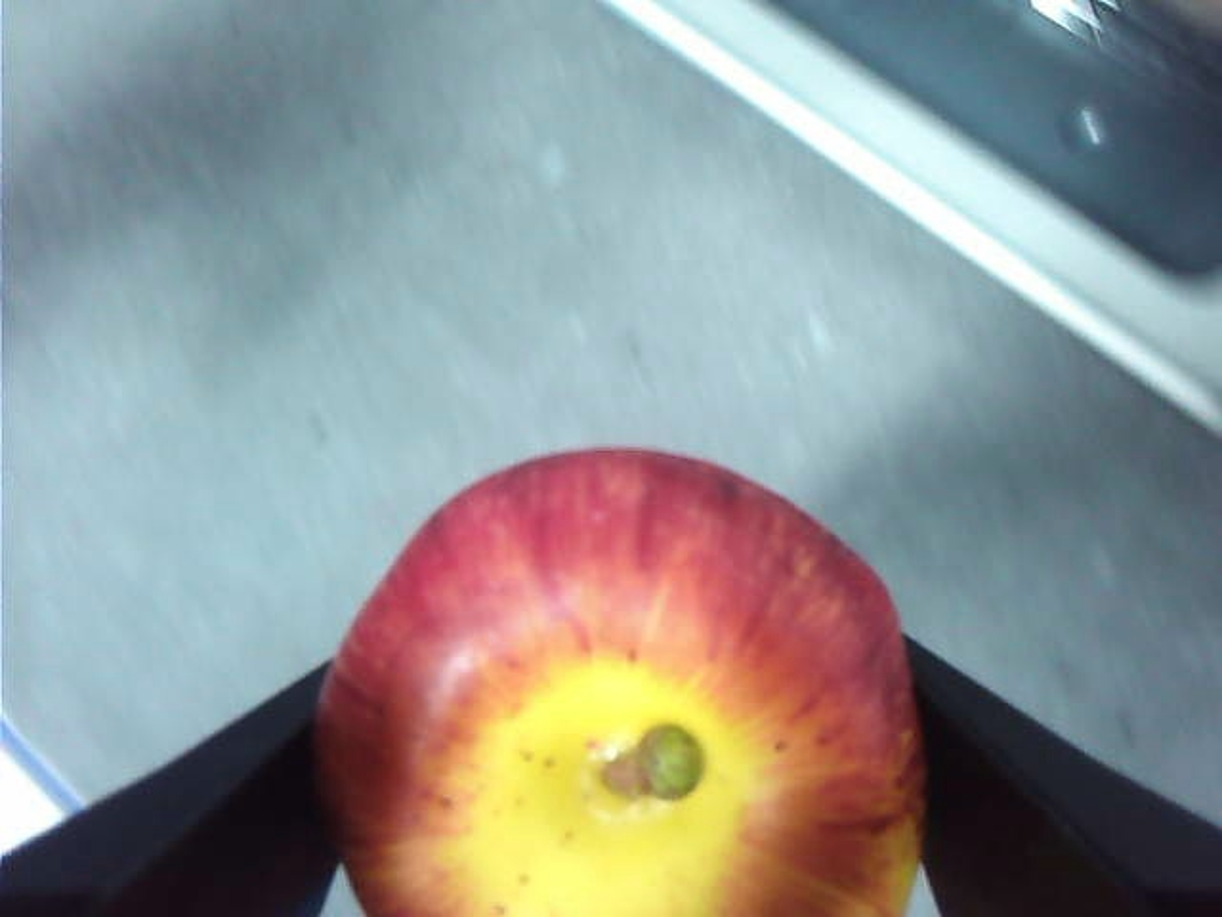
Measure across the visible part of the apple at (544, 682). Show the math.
True size ≈ 6.2 cm
Edges: (327, 682), (911, 682)
Size in the image = 911 − 327 = 584 px
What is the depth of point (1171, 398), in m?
0.299
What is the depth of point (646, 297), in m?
0.318
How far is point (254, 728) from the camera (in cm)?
9.4
